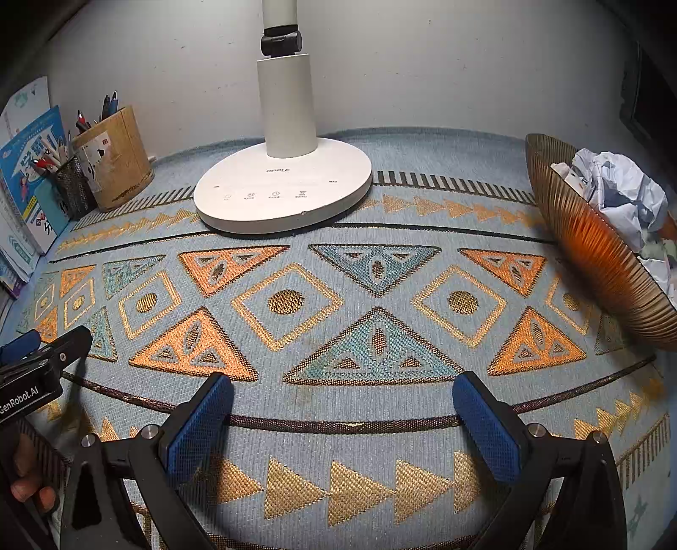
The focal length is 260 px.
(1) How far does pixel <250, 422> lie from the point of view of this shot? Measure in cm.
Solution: 10.3 cm
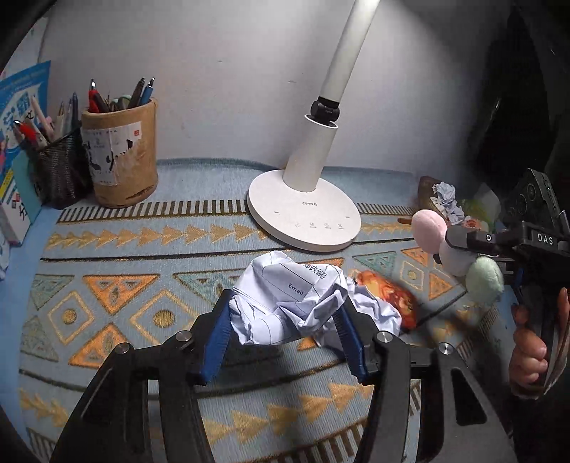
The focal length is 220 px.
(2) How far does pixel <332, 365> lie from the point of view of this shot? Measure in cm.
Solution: 16.2 cm
